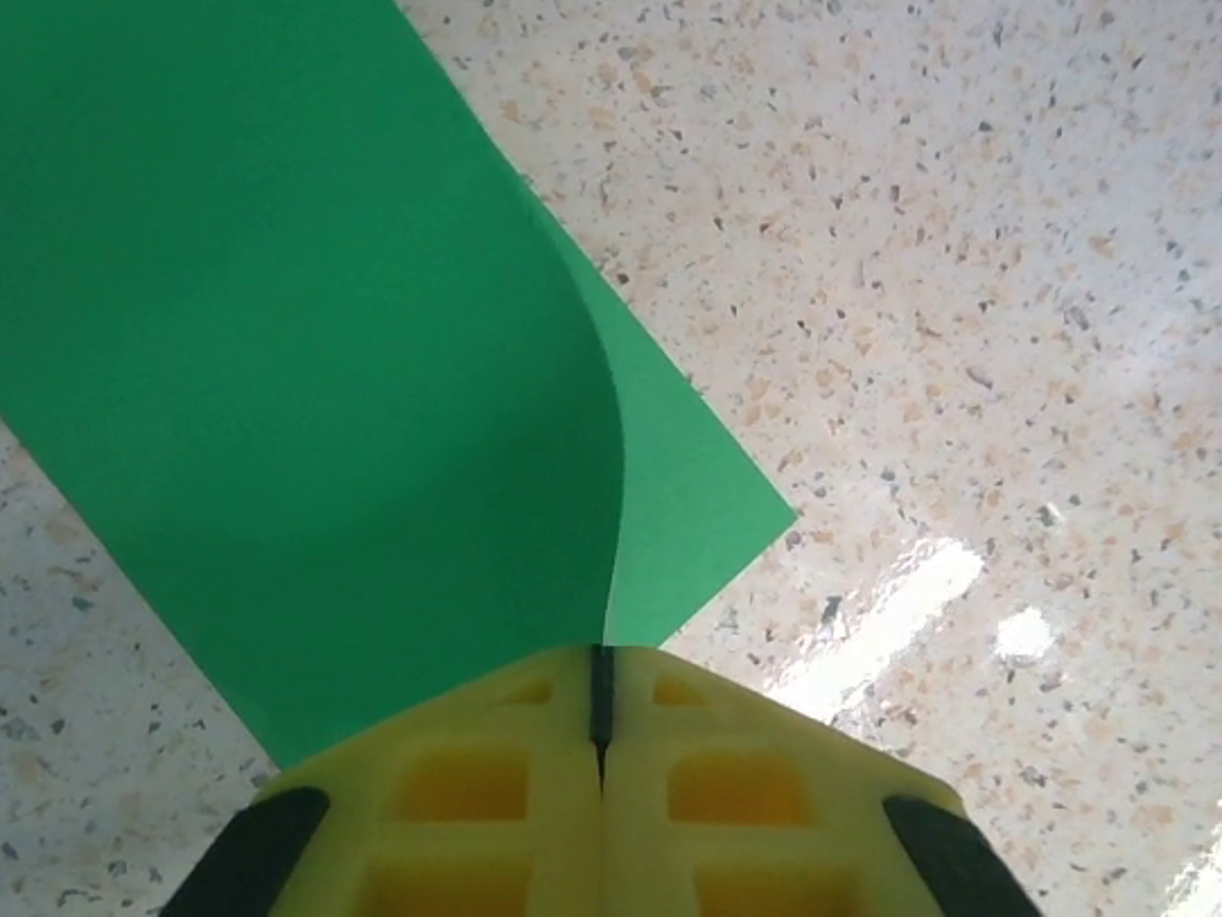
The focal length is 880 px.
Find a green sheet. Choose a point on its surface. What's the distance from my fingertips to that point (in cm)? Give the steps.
Where the fingertips would meet: pixel (603, 696), depth ≈ 9.3 cm
Green sheet: pixel (202, 217), depth ≈ 15.2 cm
Forward = object depth - fingertip depth = 15.2 - 9.3 = 5.9 cm
Right of the fingertips ≈ -6.9 cm
Down from the fingertips ≈ -6.1 cm
Distance = √(forward² + right² + down²) = √(5.9² + (-6.9)² + (-6.1)²) = 10.9 cm
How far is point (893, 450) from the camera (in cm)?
16.8
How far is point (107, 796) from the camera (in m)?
0.139
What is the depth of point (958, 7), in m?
0.184
